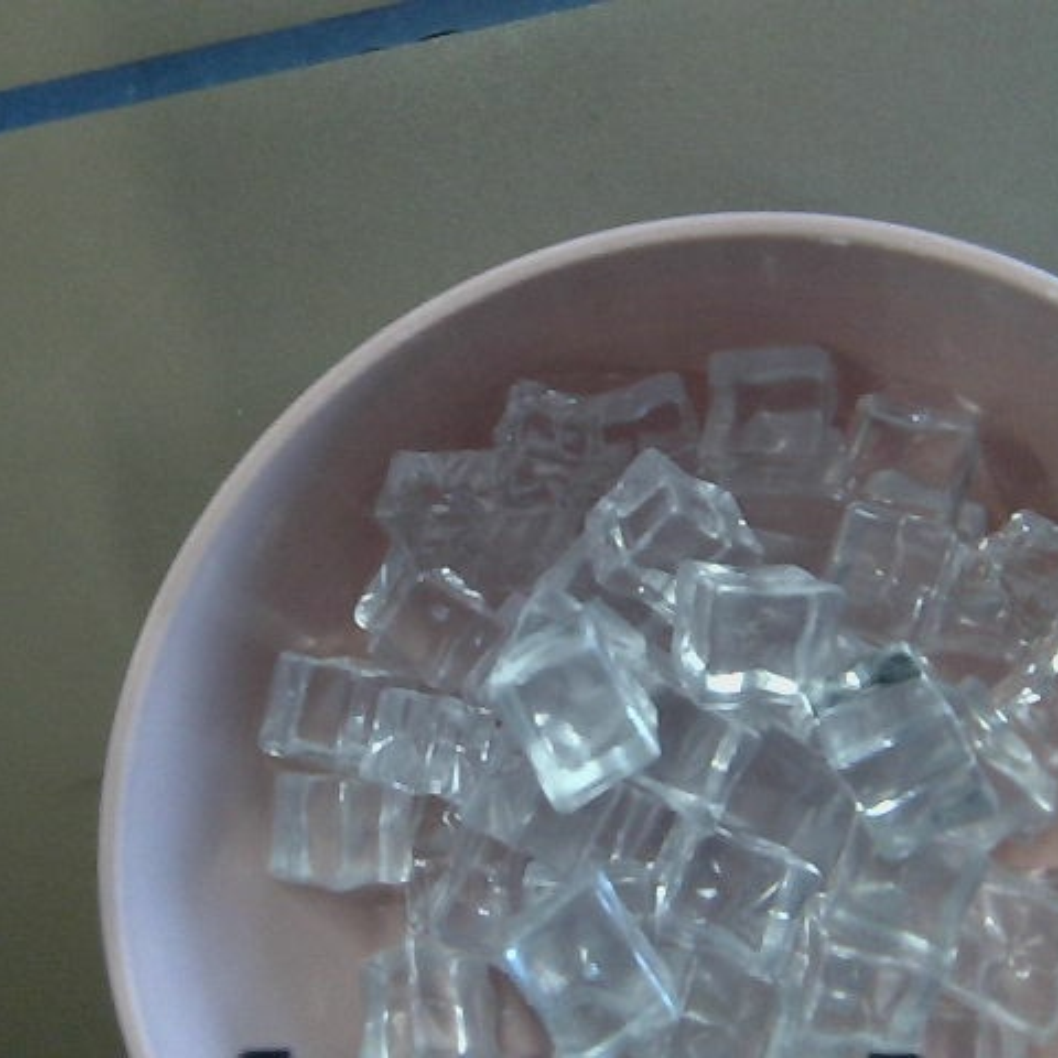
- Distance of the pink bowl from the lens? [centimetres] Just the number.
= 19.0
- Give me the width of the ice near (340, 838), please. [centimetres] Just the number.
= 2.8
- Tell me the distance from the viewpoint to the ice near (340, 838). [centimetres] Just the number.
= 20.9
